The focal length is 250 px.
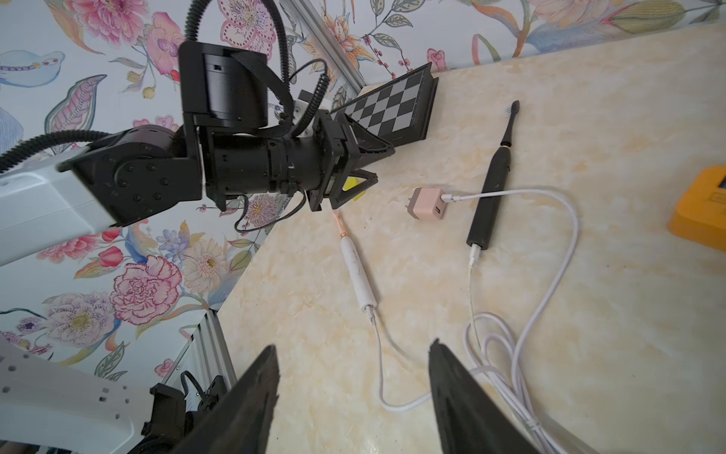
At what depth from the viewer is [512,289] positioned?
0.896ft

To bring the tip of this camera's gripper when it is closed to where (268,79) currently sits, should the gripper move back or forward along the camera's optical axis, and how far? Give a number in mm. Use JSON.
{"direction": "forward", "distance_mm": 103}

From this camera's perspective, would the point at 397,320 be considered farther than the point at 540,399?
Yes

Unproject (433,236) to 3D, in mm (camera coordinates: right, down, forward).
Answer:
(113, 24, 366)

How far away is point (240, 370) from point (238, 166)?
1.406 feet

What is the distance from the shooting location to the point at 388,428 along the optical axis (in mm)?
285

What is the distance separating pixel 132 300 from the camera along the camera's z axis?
584mm

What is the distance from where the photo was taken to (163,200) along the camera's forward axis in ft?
0.618

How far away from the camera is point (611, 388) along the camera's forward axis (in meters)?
0.200

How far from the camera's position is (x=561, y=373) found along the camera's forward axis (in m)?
0.221

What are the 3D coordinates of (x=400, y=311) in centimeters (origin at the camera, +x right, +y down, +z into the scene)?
(6.1, 11.7, 34.2)

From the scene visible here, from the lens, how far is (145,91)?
0.518m

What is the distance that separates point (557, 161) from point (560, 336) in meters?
0.188

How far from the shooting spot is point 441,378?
0.090 meters

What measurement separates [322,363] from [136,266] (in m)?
0.496

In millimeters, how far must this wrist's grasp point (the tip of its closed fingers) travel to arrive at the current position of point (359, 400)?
278

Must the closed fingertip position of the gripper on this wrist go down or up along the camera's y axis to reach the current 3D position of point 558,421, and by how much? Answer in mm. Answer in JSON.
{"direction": "down", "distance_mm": 106}

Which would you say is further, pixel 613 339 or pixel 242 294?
pixel 242 294

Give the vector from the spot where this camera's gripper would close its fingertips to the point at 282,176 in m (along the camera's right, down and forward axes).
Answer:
(-0.069, -0.087, 0.145)

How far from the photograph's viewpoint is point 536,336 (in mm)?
243

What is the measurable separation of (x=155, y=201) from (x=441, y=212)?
322mm

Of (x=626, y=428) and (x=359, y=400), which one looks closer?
(x=626, y=428)

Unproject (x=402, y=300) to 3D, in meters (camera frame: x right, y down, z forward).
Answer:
(0.065, 0.105, 0.347)

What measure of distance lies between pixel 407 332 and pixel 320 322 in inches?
6.31

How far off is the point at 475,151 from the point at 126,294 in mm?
770

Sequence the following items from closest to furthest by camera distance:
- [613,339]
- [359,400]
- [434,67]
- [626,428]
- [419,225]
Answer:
[626,428], [613,339], [359,400], [419,225], [434,67]

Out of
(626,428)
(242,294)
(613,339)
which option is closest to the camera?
(626,428)
